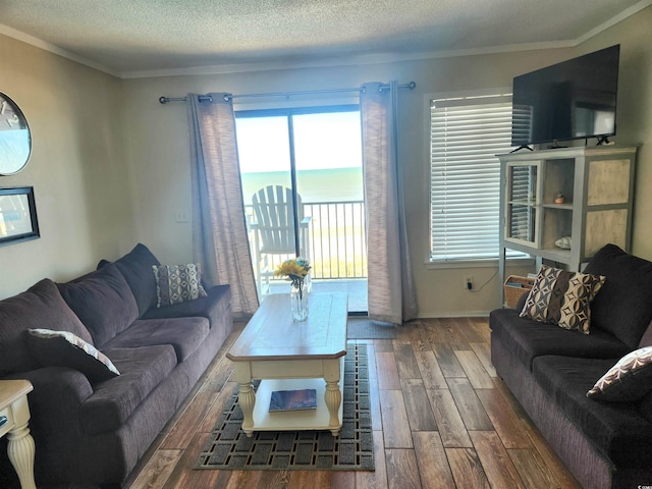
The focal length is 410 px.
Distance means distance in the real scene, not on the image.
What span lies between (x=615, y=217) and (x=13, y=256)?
159 inches

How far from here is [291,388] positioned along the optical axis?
8.85 feet

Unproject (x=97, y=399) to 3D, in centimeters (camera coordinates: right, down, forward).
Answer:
(-109, 74, 197)

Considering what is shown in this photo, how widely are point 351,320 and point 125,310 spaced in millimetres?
2099

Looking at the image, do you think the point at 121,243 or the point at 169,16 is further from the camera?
the point at 121,243

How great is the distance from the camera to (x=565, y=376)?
79.1 inches

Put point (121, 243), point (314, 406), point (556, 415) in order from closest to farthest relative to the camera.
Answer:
point (556, 415) < point (314, 406) < point (121, 243)

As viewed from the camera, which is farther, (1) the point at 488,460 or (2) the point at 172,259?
(2) the point at 172,259

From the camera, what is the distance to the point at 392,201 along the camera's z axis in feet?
12.6

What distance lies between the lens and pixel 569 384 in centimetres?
194

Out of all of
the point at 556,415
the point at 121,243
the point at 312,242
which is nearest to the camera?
the point at 556,415

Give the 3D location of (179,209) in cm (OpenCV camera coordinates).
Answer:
(-148, -35, 416)

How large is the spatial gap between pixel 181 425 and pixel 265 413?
53 cm

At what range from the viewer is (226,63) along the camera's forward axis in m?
3.81

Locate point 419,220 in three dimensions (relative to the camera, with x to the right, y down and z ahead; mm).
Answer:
(902, -232, 3986)

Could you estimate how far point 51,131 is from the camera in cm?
304

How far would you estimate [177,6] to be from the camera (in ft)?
8.13

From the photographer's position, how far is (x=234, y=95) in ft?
12.8

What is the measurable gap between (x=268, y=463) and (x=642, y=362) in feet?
5.81

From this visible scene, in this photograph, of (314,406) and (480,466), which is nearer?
(480,466)

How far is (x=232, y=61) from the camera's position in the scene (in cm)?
375

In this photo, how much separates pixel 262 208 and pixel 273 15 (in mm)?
2028

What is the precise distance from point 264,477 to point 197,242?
2.53 metres
